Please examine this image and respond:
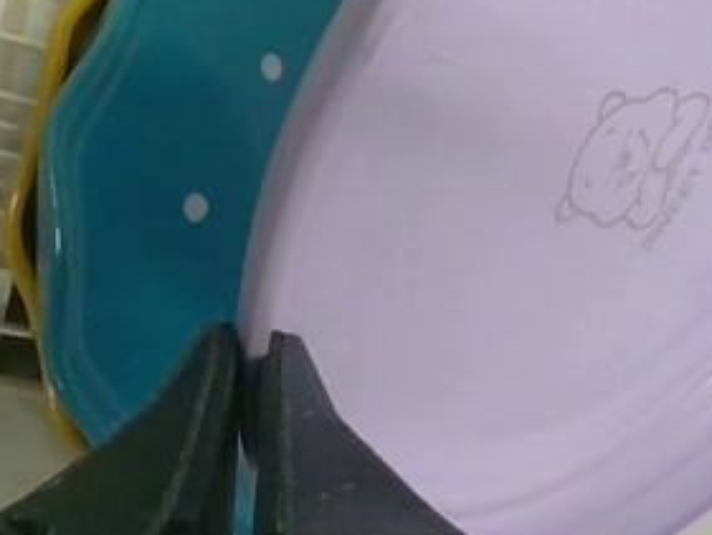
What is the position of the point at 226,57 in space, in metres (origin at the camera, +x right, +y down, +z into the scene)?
(-0.032, -0.053, 0.245)

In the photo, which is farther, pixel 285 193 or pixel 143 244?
pixel 143 244

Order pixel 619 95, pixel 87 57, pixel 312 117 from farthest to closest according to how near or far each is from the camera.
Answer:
1. pixel 87 57
2. pixel 619 95
3. pixel 312 117

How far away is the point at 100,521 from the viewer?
7.7 cm

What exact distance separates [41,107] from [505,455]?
0.426 ft

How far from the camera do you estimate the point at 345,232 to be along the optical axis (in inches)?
6.05

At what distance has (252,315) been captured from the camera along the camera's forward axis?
135 millimetres

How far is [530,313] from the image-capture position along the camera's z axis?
203 mm

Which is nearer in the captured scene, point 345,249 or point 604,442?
point 345,249

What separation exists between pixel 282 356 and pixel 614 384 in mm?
128

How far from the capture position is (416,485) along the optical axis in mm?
200

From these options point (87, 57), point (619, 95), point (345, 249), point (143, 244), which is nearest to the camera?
point (345, 249)

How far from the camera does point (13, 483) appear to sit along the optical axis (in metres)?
0.267

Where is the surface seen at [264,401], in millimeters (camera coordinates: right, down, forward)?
(-11, 15, 113)

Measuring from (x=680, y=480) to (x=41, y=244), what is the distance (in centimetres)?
16.2

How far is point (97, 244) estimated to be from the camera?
0.221 metres

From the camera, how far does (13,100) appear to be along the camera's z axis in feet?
0.820

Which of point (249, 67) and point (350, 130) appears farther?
point (249, 67)

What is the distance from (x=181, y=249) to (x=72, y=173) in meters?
0.039

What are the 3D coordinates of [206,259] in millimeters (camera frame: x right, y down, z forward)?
(-38, -2, 249)

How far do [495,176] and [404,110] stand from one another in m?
0.031

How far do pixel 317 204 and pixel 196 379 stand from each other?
3.8 centimetres

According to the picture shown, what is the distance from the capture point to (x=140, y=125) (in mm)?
227
